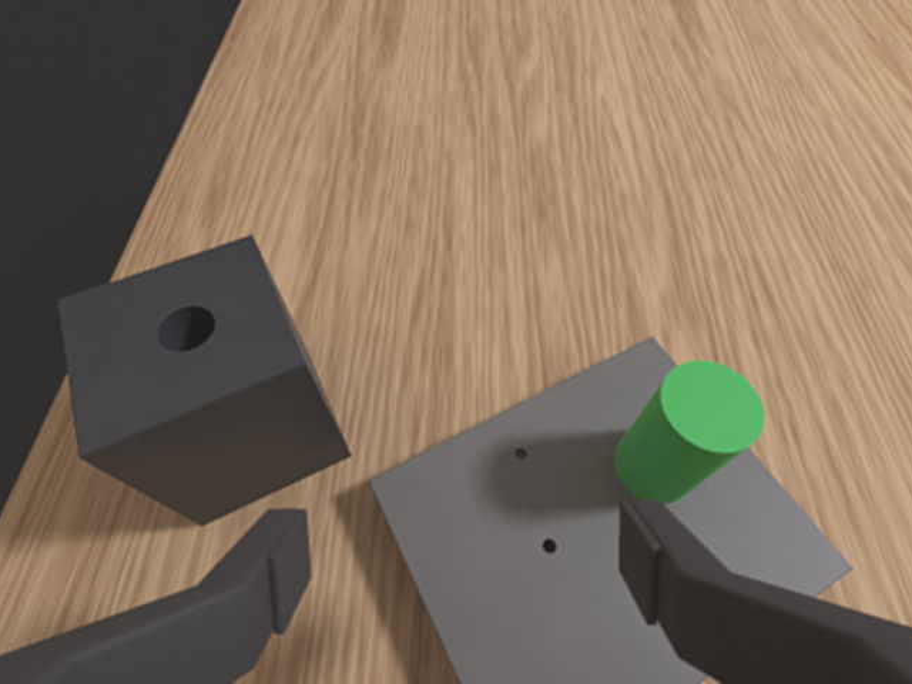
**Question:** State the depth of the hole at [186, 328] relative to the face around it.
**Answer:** about 1.6 centimetres

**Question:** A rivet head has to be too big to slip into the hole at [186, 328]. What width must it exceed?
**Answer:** about 1.7 centimetres

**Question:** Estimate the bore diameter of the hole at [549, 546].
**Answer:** about 0.5 centimetres

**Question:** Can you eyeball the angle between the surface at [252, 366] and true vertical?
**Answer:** about 90°

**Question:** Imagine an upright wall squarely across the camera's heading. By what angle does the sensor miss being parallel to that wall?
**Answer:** about 58°

